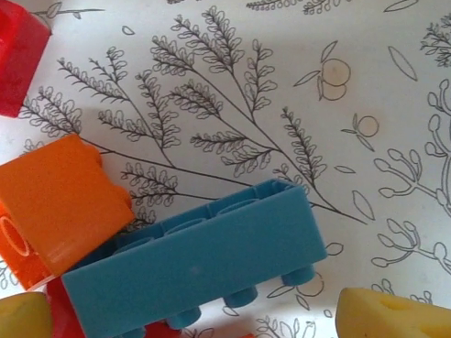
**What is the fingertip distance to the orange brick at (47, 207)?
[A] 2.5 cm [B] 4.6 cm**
B

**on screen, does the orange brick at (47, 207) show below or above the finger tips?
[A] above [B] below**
A

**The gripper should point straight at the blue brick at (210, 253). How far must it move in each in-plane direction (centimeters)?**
0.4 cm to the right, 1.7 cm up

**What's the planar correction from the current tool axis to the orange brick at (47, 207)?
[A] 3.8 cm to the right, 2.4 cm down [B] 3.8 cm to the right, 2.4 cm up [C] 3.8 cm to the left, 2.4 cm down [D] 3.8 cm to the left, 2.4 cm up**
D

